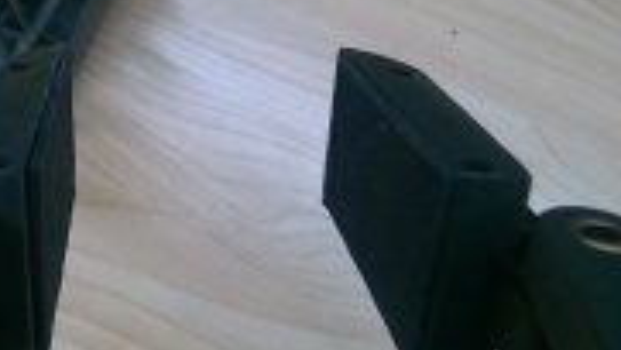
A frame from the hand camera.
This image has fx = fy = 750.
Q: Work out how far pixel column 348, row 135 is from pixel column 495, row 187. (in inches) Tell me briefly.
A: The 3D distance between pixel column 348, row 135 and pixel column 495, row 187 comes to 1.1 inches.
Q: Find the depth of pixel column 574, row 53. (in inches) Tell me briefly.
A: The camera sees pixel column 574, row 53 at a depth of 11.9 inches.
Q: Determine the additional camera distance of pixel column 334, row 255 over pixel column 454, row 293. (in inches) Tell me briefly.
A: Pixel column 334, row 255 is farther from the camera than pixel column 454, row 293 by 7.3 inches.
